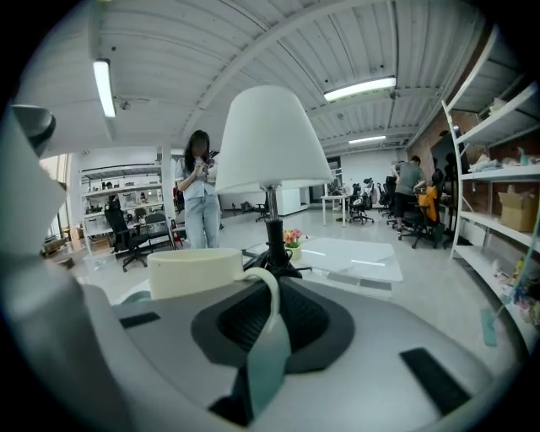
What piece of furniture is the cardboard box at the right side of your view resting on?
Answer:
The cardboard box is on a white shelf.
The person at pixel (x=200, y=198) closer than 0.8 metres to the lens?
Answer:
no
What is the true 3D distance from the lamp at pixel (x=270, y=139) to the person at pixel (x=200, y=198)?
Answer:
around 1.23 metres
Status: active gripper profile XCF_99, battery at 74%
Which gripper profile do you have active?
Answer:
Gripper profile XCF_99
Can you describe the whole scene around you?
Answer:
I'm in a bright, white-walled workspace with a ribbed ceiling, strip lights, shelving and several office chairs. Close to me are a cream cup and a lamp with a white shade, with a white table and some flowers behind them. A person with long dark hair and light blue jeans stands to the left, and there are people near the chairs on the right.
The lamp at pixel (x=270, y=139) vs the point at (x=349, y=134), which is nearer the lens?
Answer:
the lamp at pixel (x=270, y=139)
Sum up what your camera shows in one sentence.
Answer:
A fisheye view of a white-shaded lamp and a cream cup in front of the camera, in a bright workshop-like office with shelves, chairs and people.
